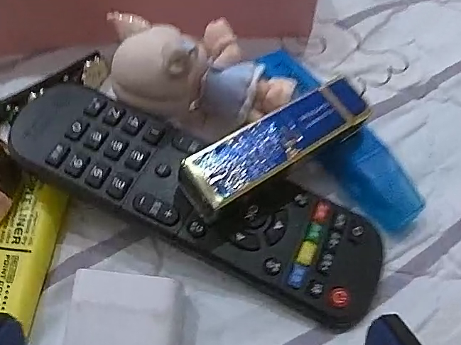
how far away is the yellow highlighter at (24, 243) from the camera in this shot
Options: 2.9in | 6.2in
6.2in
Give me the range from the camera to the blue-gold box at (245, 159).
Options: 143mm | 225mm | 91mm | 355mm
143mm
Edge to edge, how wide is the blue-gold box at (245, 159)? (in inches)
0.8in.
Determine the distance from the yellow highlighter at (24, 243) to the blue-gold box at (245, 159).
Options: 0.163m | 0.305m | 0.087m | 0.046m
0.087m
